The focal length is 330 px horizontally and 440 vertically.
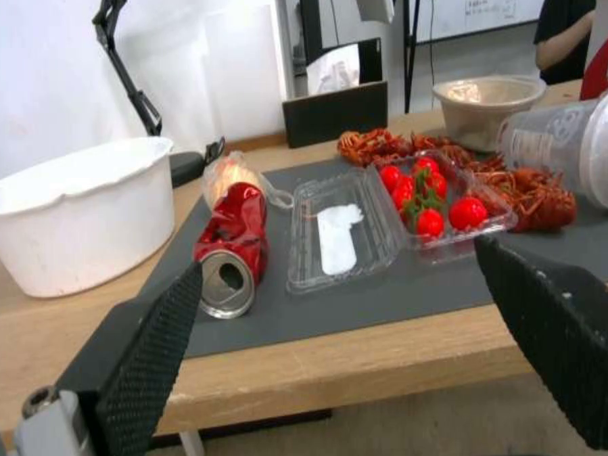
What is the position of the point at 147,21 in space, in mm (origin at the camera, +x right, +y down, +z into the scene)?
(-372, -368, 786)

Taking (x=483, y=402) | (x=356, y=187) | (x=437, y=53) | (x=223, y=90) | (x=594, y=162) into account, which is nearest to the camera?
(x=594, y=162)

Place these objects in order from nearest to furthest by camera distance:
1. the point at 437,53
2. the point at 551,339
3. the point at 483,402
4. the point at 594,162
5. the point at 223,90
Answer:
the point at 551,339, the point at 594,162, the point at 223,90, the point at 483,402, the point at 437,53

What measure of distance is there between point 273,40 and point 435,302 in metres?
0.636

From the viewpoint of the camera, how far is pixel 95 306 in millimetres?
362

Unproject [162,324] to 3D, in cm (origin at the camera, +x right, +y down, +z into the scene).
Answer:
(-3.6, 1.8, 8.5)

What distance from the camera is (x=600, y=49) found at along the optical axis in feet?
1.768

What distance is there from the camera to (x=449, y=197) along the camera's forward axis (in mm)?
378

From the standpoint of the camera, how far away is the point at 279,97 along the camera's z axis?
31.42 inches

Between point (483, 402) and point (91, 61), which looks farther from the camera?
point (483, 402)

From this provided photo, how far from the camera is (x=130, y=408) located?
70 millimetres

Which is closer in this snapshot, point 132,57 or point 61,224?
point 61,224

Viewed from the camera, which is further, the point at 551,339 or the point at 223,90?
the point at 223,90

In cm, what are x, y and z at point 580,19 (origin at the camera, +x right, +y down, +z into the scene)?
(140.9, -79.5, 165.3)

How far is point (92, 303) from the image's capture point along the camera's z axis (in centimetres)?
36.9

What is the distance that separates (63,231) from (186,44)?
1.840 ft

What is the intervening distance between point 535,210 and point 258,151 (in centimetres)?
60.6

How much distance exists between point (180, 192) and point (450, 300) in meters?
0.535

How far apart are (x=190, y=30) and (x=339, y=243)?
2.120 feet

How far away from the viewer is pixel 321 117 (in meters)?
0.735

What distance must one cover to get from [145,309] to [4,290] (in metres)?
0.499

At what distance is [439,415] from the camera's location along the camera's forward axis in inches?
43.37

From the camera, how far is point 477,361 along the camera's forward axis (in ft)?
0.715
